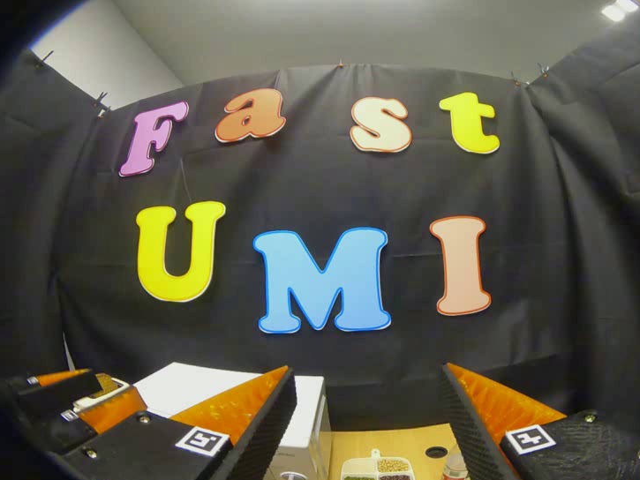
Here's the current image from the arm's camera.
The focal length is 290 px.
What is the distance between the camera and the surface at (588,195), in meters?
around 0.514 m

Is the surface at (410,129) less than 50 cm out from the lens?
no

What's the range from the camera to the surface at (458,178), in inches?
around 27.5 in

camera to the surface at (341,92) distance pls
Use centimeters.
around 80.1 cm

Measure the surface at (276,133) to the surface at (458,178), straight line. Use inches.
around 21.4 in

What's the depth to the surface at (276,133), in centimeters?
around 77.4 cm

